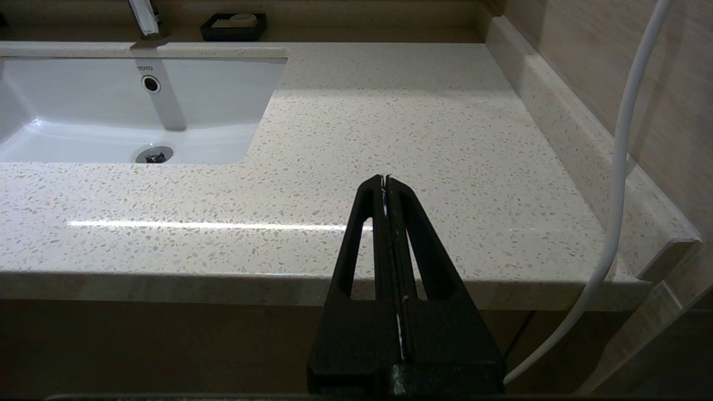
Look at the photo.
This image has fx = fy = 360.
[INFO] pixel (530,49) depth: 0.407 meters
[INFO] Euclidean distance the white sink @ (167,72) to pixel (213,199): 0.369 meters
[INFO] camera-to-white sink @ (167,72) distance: 0.550 meters
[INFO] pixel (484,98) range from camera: 0.409 meters
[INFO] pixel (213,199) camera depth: 0.293 meters
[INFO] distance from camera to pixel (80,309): 0.300 meters
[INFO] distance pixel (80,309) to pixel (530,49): 0.518 meters
